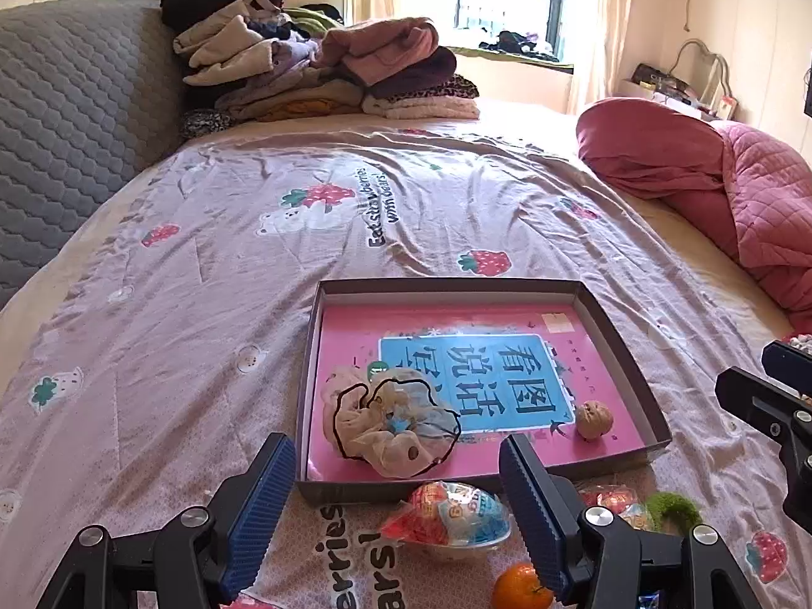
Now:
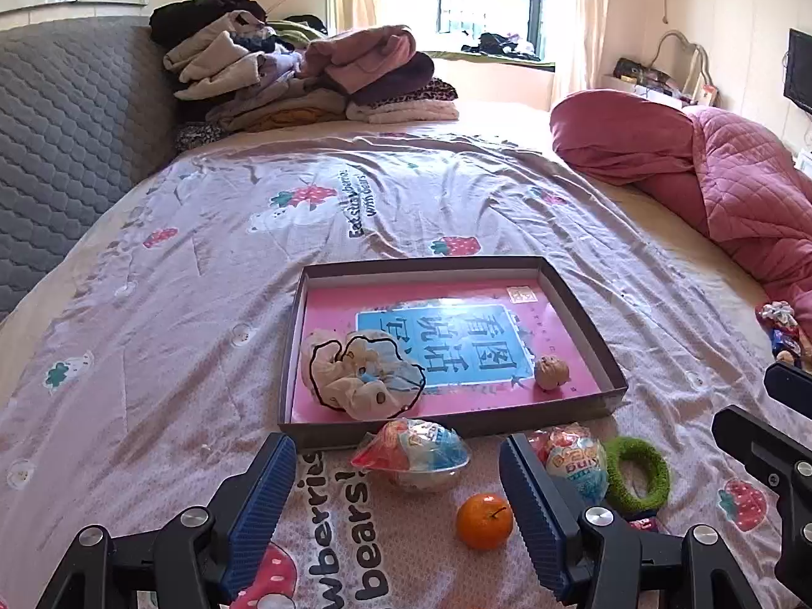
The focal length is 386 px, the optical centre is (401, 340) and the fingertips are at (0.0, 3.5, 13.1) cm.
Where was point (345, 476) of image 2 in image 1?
[370, 538]
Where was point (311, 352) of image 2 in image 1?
[335, 400]
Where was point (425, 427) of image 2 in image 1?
[467, 495]
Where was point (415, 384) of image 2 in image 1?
[448, 431]
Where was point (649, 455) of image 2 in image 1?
[688, 512]
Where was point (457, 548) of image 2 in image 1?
out of view
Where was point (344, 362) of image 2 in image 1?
[371, 409]
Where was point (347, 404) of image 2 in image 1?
[375, 461]
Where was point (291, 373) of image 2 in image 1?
[307, 410]
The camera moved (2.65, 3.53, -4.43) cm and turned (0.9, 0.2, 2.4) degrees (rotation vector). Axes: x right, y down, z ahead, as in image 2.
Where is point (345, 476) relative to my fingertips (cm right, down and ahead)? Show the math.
In image 1: (370, 538)
Lens distortion: too large to triangulate
Depth by eye: about 27.9 cm
Right of the camera: about -4.2 cm
Down from the camera: about 10.4 cm
From the fingertips = (right, down, depth) - fingertips = (-4.2, 10.4, 27.9) - (0.0, 3.5, 13.1) = (-4.2, 6.9, 14.8) cm
Between the fingers? no
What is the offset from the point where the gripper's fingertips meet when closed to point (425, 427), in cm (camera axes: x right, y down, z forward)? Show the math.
In image 1: (467, 495)
Lens distortion: too large to triangulate
Depth by eye: about 26.0 cm
Right of the camera: about 1.7 cm
Down from the camera: about 6.0 cm
From the fingertips = (right, down, depth) - fingertips = (1.7, 6.0, 26.0) - (0.0, 3.5, 13.1) = (1.7, 2.5, 12.9) cm
Between the fingers? no
